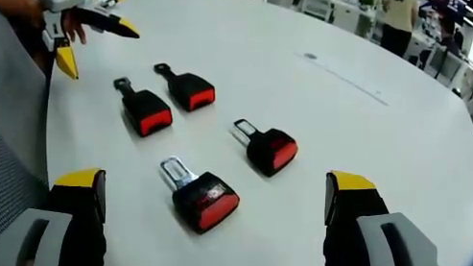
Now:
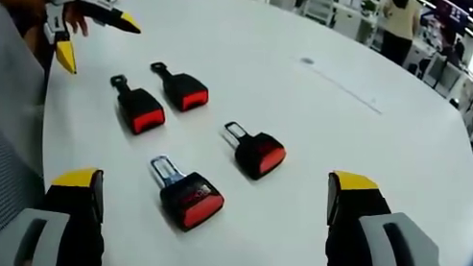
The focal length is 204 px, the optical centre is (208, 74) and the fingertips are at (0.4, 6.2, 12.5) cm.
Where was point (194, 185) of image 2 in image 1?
[208, 186]
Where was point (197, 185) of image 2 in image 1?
[211, 186]
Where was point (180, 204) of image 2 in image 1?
[195, 205]
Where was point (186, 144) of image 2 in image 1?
[196, 144]
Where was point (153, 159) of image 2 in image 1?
[163, 161]
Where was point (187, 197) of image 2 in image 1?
[201, 199]
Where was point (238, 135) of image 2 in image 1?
[248, 133]
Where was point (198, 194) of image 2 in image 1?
[212, 195]
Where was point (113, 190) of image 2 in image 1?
[122, 194]
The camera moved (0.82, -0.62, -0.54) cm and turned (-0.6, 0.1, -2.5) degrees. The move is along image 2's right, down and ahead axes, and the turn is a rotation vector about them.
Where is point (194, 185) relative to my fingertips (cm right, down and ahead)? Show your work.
In image 1: (208, 186)
Lens distortion: too large to triangulate
Estimated depth: about 17.5 cm
Right of the camera: about -1.4 cm
Down from the camera: about 10.7 cm
Offset = (right, down, depth) - fingertips = (-1.4, 10.7, 17.5) - (0.4, 6.2, 12.5) = (-1.8, 4.5, 5.0) cm
Between the fingers? no
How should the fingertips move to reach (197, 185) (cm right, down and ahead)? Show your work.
In image 1: (211, 186)
Lens distortion: too large to triangulate
Estimated depth: about 17.5 cm
Right of the camera: about -1.1 cm
Down from the camera: about 10.7 cm
Offset = (right, down, depth) - fingertips = (-1.1, 10.7, 17.5) - (0.4, 6.2, 12.5) = (-1.5, 4.5, 5.0) cm
Between the fingers? no
